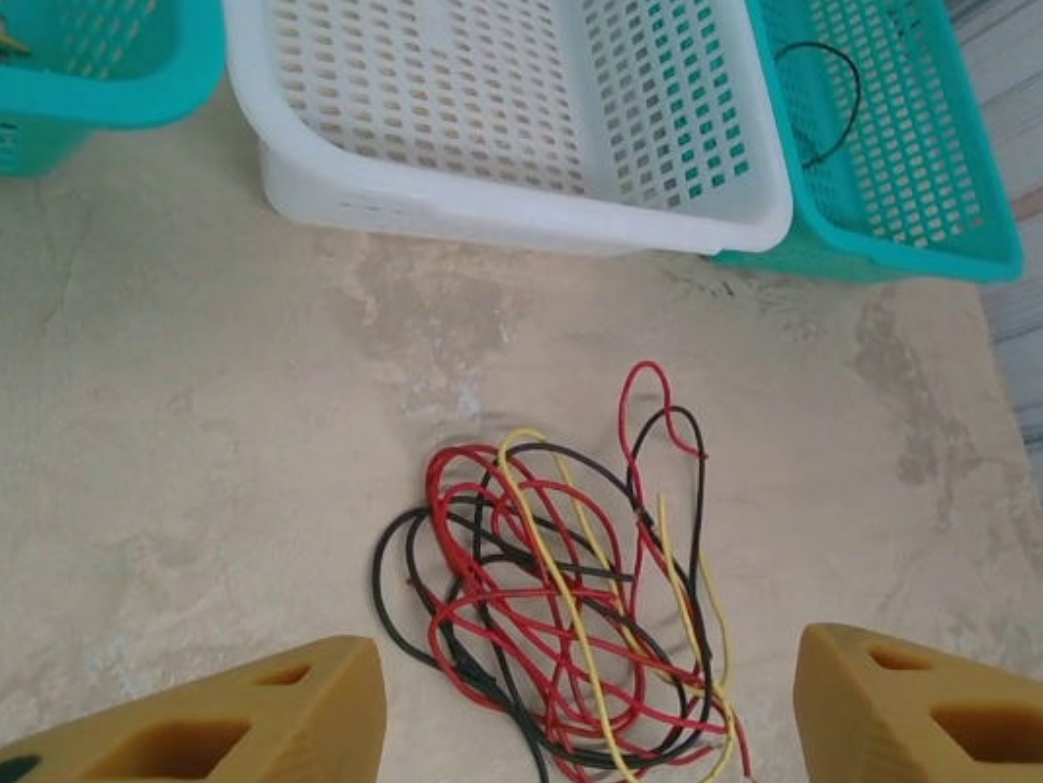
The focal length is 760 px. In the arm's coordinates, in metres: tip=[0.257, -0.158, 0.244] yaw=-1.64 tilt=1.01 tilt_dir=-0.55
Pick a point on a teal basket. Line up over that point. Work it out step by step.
Teal basket: at (90, 22)
Spot straight below the gripper: (193, 681)
Error right in the image ≈ -0.084 m
Error up in the image ≈ 0.217 m
Image right, in the arm's axes = (cos(yaw), sin(yaw)) = (cos(-1.64), sin(-1.64)) = (-0.069, -0.998)
Image up, in the arm's axes = (-sin(yaw), cos(yaw)) = (0.998, -0.069)
Move = error right * image right + error up * image up = -0.084 * (-0.069, -0.998) + 0.217 * (0.998, -0.069) = (0.222, 0.069) m
Goal = tip + move = (0.257, -0.158) + (0.222, 0.069) = (0.479, -0.089) m
Distance to move = sqrt(0.222^2 + 0.069^2) = 0.232 m
Lined up before moving (within 0.02 m)? 0.232 >= 0.02, so no
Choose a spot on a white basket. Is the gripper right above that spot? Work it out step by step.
White basket: at (538, 84)
Spot straight below the gripper: (193, 681)
Error right in the image ≈ 0.122 m
Error up in the image ≈ 0.326 m
Image right, in the arm's axes = (cos(yaw), sin(yaw)) = (cos(-1.64), sin(-1.64)) = (-0.069, -0.998)
Image up, in the arm's axes = (-sin(yaw), cos(yaw)) = (0.998, -0.069)
Move = error right * image right + error up * image up = 0.122 * (-0.069, -0.998) + 0.326 * (0.998, -0.069) = (0.317, -0.144) m
Goal = tip + move = (0.257, -0.158) + (0.317, -0.144) = (0.574, -0.302) m
Distance to move = sqrt(0.317^2 + (-0.144)^2) = 0.348 m
Lined up (within 0.02 m)? 0.348 >= 0.02, so no
